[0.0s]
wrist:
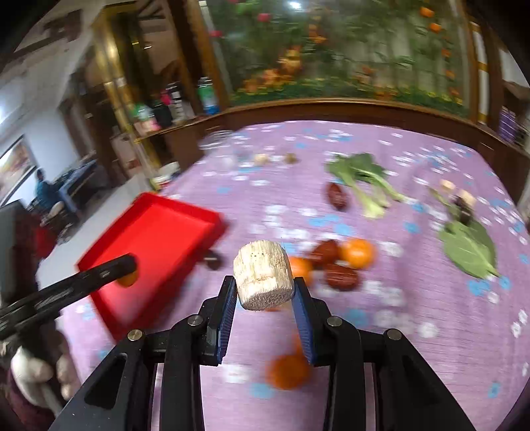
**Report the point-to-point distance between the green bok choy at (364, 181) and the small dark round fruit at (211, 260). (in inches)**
They're about 11.4 inches apart.

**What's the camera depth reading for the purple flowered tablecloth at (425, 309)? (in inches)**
Its depth is about 6.1 inches.

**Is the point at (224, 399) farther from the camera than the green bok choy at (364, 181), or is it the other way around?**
Probably the green bok choy at (364, 181).

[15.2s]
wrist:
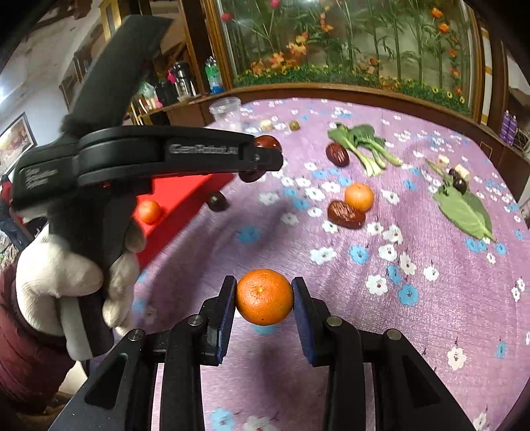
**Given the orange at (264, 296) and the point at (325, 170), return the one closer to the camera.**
The orange at (264, 296) is nearer the lens.

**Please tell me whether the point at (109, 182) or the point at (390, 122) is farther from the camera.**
The point at (390, 122), by depth.

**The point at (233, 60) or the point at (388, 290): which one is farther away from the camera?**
That would be the point at (233, 60).

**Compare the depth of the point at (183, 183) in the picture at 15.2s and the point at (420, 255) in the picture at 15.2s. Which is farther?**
The point at (183, 183) in the picture at 15.2s, by depth.

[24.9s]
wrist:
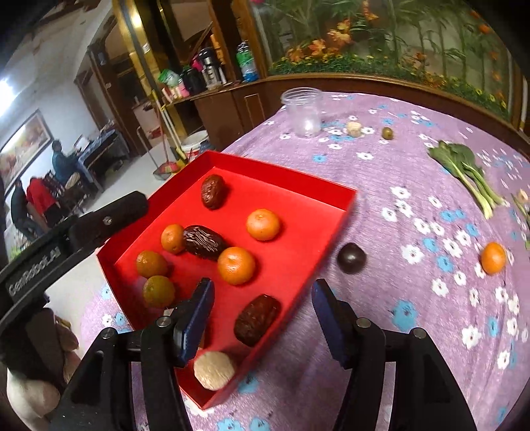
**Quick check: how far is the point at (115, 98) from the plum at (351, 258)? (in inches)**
They're about 151.7 inches apart.

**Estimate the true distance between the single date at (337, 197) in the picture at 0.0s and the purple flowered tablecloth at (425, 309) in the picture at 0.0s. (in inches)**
~7.9 inches

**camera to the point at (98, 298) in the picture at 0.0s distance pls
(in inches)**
About 9.7 inches.

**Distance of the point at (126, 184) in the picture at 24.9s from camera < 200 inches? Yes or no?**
Yes

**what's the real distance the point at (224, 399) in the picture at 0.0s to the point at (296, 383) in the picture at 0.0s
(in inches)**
They're about 2.8 inches apart.

